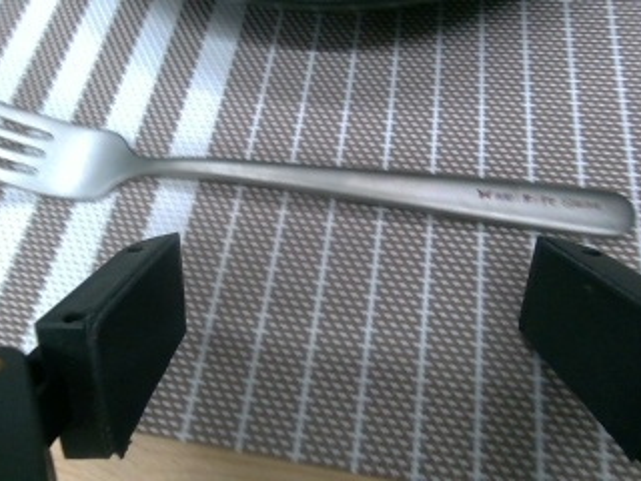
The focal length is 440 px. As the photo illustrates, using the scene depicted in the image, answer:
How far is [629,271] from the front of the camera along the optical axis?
72mm

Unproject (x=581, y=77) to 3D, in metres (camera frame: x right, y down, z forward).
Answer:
(0.076, -0.047, 0.127)

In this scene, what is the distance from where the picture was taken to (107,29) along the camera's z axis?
144mm

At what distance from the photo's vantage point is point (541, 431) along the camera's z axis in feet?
0.310

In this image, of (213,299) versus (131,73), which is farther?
(131,73)

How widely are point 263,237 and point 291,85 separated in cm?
5.0

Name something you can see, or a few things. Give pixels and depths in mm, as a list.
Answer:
- steel fork [337, 185]: 113 mm
- striped placemat [337, 291]: 108 mm

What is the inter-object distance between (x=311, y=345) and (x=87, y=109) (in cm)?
10.0

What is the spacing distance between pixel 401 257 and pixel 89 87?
11.0 cm

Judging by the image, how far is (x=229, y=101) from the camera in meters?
0.130

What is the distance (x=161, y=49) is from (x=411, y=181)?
9.2 centimetres

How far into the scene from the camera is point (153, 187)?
12.1 centimetres

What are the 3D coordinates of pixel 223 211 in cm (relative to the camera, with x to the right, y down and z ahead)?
(-2.6, -0.8, 11.7)

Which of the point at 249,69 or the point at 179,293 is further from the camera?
the point at 249,69

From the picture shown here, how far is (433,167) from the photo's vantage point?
119mm

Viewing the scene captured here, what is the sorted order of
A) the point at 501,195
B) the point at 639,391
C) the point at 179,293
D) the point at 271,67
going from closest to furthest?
the point at 639,391, the point at 179,293, the point at 501,195, the point at 271,67

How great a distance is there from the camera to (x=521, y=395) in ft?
0.319

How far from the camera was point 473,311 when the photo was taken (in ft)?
0.343
